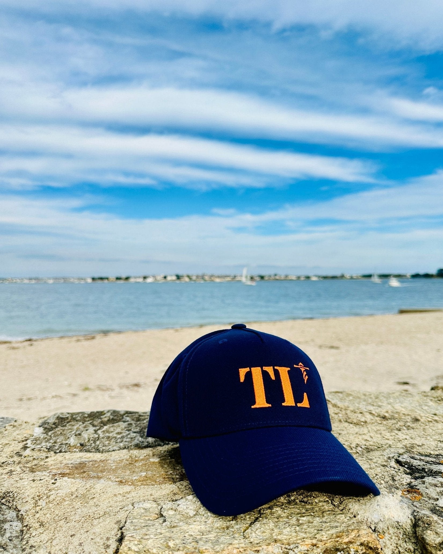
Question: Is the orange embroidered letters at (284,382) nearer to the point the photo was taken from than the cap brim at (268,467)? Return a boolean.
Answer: False

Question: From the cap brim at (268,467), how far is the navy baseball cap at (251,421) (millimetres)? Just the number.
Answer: 58

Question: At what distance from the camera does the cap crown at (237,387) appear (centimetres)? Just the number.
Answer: 57.8

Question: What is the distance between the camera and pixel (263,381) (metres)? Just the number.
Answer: 0.587

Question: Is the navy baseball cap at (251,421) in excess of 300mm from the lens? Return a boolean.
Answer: True

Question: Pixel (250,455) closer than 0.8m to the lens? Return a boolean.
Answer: True

